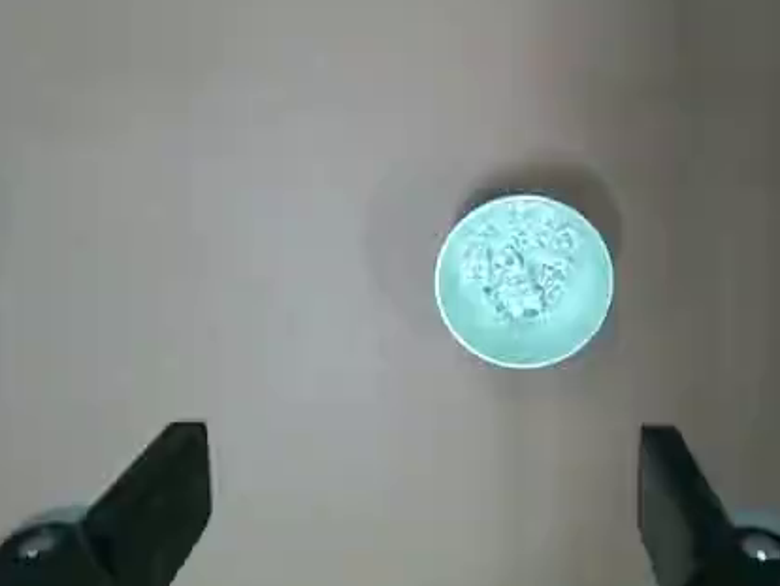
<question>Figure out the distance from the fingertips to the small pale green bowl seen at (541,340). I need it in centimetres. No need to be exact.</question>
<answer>44 cm</answer>
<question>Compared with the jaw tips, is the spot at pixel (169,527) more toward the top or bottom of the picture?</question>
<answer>bottom</answer>
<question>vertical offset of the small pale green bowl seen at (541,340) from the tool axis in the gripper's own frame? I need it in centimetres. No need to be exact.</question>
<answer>down: 12 cm</answer>
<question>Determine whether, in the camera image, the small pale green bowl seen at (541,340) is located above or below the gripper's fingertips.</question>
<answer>above</answer>
